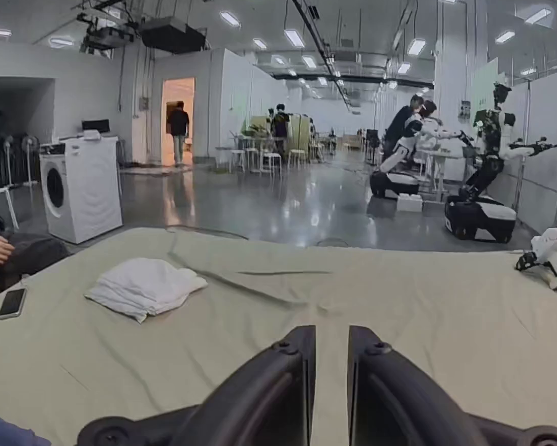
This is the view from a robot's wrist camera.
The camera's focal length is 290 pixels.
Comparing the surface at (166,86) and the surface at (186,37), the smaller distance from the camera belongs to the surface at (186,37).
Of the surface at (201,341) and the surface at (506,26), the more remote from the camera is the surface at (506,26).
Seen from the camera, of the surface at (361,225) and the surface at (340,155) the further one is the surface at (340,155).
